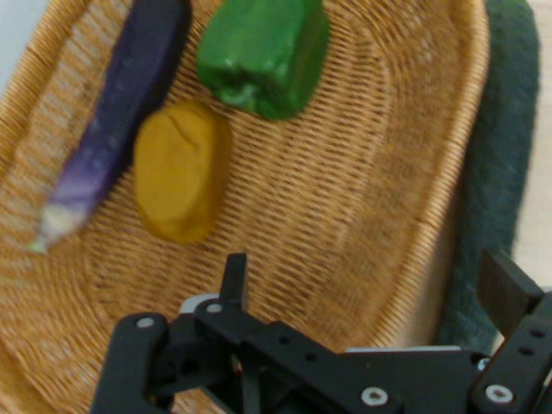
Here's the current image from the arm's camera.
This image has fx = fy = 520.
### how far away is the green pepper located at (263, 53) from the long purple eggplant located at (121, 103)
[inches] Number only.
3.9

### Would you say the long purple eggplant located at (121, 103) sits under 9.1in away from the camera? Answer yes or no.
No.

### 24in: is the surface at (467, 152) farther than that from the camera? Answer yes or no.
No.

### Which is further off, the surface at (194, 247) or the green pepper located at (263, 53)?
surface at (194, 247)

### How far does the surface at (194, 247) sit from the surface at (164, 147) in inches? Number only.
2.9

### I need to know which of the surface at (164, 147) and the surface at (426, 356) is farther from the camera.
surface at (164, 147)

